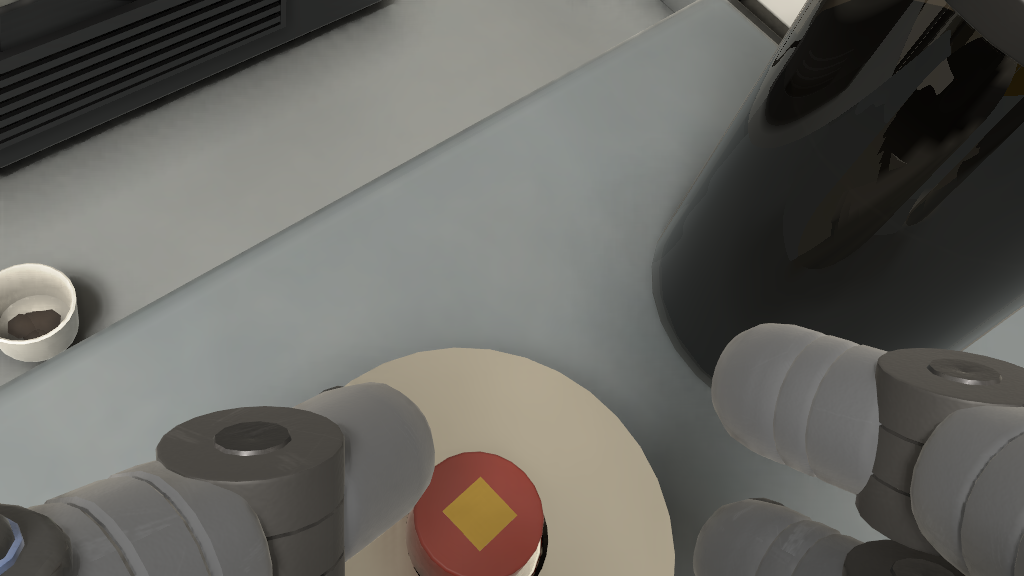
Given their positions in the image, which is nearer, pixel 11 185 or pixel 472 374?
pixel 472 374

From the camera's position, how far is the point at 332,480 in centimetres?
12.1

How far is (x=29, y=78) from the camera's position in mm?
488

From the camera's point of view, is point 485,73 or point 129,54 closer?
point 129,54

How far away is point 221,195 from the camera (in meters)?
0.56

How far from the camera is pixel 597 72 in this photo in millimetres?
411

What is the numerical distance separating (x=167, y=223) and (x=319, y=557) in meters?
0.46

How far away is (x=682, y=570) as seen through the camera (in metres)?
0.30

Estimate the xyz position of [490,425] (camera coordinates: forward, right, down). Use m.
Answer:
(0.239, -0.006, 0.035)

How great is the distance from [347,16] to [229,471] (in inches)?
23.18

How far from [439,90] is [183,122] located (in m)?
0.17

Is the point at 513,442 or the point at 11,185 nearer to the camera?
the point at 513,442

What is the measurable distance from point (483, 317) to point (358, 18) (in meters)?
0.39

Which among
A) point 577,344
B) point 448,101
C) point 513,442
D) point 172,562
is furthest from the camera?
point 448,101

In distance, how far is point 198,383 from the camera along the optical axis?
0.30 meters

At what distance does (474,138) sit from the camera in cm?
37.8

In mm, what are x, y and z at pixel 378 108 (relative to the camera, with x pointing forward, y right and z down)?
(621, -89, -120)

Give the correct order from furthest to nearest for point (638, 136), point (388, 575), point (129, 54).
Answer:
point (129, 54) → point (638, 136) → point (388, 575)

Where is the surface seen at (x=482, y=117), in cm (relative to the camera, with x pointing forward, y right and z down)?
(63.6, -2.0, -11.6)

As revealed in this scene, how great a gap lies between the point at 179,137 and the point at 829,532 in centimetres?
51.9

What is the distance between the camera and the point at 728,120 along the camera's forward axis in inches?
16.28

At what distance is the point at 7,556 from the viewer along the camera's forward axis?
0.09 meters

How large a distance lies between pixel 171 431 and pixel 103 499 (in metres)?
0.02
